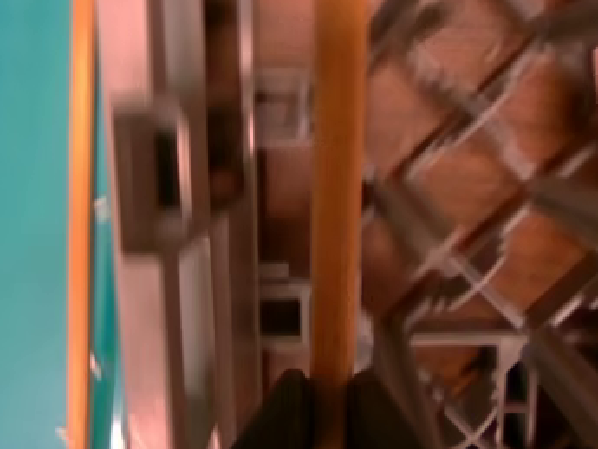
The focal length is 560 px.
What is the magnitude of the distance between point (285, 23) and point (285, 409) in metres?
0.14

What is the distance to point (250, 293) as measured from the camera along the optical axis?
179 millimetres

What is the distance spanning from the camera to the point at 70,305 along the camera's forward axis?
0.698 ft

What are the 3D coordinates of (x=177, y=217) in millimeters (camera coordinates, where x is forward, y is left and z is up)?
(114, 24, 2)

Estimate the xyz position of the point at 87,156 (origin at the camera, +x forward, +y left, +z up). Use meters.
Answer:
(0.199, 0.073, 0.024)

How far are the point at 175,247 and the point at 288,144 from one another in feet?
0.28

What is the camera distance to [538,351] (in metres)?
0.19

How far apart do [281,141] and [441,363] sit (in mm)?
98

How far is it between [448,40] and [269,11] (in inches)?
2.34

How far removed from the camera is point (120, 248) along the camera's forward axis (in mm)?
104

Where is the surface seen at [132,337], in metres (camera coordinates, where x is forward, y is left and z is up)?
(0.108, 0.031, -0.021)

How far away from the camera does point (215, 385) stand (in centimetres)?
14.4

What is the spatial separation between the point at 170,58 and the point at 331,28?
44mm

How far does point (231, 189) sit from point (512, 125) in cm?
9.8

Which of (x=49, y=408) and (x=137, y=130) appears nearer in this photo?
(x=137, y=130)

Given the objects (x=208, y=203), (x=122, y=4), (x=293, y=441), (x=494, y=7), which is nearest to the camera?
(x=293, y=441)

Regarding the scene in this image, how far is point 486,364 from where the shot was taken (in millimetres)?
202

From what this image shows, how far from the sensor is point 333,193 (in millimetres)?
82

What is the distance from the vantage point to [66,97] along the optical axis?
19.6cm

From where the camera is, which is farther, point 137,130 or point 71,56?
point 71,56

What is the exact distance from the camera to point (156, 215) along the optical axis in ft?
0.36

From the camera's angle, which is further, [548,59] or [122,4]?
[548,59]

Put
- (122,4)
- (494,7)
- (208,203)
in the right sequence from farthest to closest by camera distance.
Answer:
1. (494,7)
2. (208,203)
3. (122,4)
